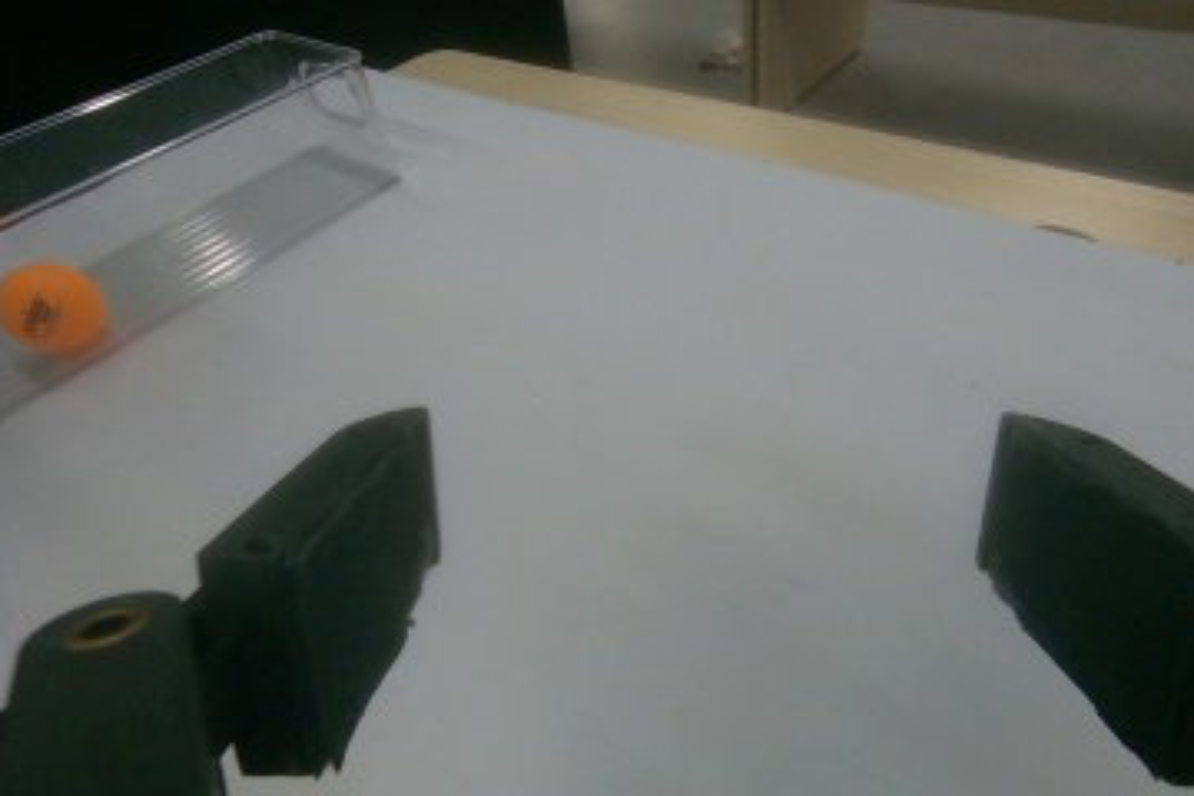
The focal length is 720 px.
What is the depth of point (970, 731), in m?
0.189
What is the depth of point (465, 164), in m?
0.436
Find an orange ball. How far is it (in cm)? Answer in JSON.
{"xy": [51, 306], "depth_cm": 31.6}
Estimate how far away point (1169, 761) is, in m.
0.066
